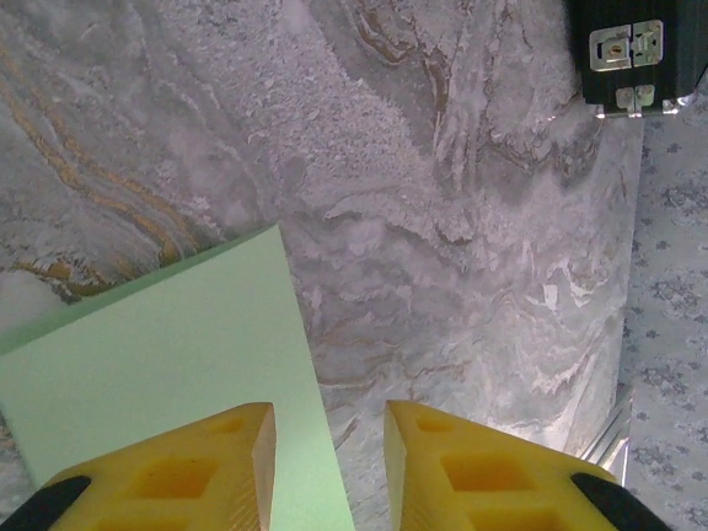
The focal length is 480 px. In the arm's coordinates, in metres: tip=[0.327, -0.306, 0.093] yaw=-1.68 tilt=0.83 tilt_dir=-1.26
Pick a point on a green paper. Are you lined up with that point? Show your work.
Green paper: pixel (198, 338)
Spot straight below the gripper: (160, 342)
Offset right in the picture ~ 0.012 m
Offset up in the picture ~ -0.003 m
Picture right, in the arm's axes = (cos(yaw), sin(yaw)) = (cos(-1.68), sin(-1.68)) = (-0.109, -0.994)
Picture up, in the arm's axes = (-sin(yaw), cos(yaw)) = (0.994, -0.109)
Move = offset right * picture right + offset up * picture up = 0.012 * (-0.109, -0.994) + (-0.003) * (0.994, -0.109) = (-0.004, -0.012) m
Goal = tip + move = (0.327, -0.306) + (-0.004, -0.012) = (0.323, -0.318) m
Length of the move = sqrt((-0.004)**2 + (-0.012)**2) = 0.013 m
Lined up (within 0.02 m)? 0.013 < 0.02, so yes
